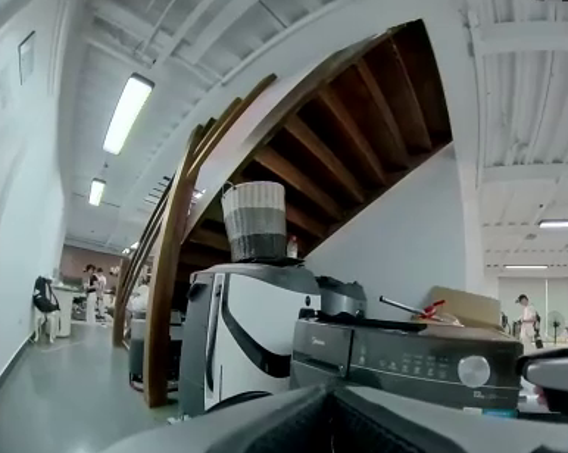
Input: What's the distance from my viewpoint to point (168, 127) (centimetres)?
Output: 232.3 centimetres
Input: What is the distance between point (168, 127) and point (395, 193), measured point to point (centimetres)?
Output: 241.4 centimetres
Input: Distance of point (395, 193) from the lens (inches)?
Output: 79.7 inches
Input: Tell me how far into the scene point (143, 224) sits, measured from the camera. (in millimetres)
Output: 4322 millimetres
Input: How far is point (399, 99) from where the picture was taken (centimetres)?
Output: 145.9 centimetres
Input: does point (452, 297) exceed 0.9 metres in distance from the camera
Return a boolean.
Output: true
